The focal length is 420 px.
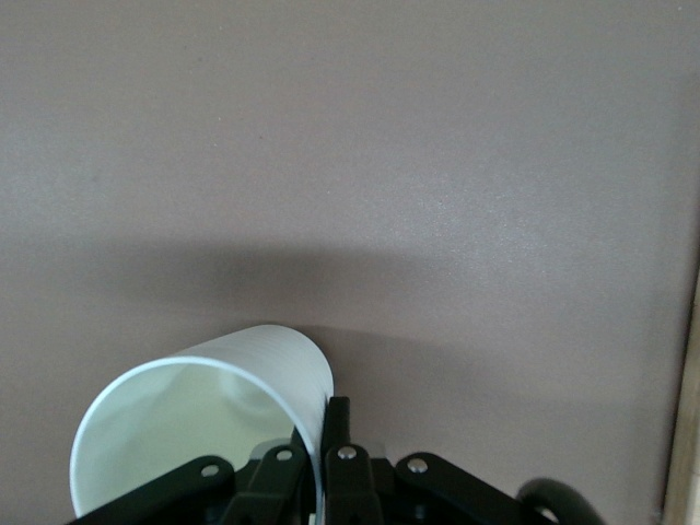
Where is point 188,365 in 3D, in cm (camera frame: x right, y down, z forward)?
(-6.9, 4.3, 17.9)

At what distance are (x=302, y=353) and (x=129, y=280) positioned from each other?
0.103 metres

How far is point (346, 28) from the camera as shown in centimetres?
19.9

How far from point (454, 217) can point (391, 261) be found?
3.7 cm

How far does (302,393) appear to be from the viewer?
133 mm

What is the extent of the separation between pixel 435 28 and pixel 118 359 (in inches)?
8.76

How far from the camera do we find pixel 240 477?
114mm

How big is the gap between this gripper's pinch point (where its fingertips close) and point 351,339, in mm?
48

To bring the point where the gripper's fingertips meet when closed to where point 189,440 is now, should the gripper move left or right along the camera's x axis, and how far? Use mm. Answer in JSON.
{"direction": "left", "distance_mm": 54}

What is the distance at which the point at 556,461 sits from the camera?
0.657ft

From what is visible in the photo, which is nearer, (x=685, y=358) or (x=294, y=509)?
(x=294, y=509)

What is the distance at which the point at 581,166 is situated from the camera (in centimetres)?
19.6

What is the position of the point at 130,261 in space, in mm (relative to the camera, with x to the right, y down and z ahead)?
(-110, -1, 208)

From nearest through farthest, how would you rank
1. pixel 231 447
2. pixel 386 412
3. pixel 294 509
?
pixel 294 509
pixel 231 447
pixel 386 412

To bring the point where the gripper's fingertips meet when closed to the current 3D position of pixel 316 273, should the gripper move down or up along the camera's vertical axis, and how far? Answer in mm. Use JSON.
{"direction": "up", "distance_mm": 55}

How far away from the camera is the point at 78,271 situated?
0.210 metres

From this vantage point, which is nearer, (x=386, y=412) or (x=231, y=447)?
(x=231, y=447)

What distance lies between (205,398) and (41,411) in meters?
0.100

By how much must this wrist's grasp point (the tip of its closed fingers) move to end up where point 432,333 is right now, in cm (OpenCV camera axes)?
(4.9, -2.7, 3.8)

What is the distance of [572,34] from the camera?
0.194 m

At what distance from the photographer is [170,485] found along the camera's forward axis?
0.103m

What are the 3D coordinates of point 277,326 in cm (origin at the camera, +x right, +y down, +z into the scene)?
(-3.6, 3.0, 20.3)

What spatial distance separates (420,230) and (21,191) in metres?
0.199

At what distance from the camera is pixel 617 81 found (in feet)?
0.636

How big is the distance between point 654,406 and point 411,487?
0.522ft

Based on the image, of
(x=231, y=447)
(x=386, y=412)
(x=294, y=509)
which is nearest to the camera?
(x=294, y=509)
